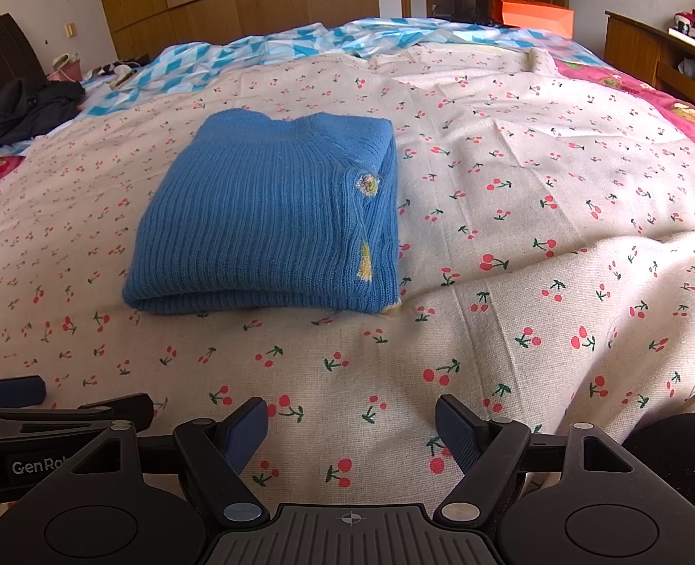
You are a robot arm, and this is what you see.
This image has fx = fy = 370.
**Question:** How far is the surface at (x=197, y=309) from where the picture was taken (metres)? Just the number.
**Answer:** 0.214

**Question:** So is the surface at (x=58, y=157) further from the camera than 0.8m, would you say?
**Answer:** Nope.

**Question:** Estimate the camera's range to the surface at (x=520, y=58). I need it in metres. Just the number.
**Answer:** 0.558

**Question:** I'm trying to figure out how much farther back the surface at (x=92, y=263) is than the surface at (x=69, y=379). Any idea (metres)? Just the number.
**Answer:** 0.070

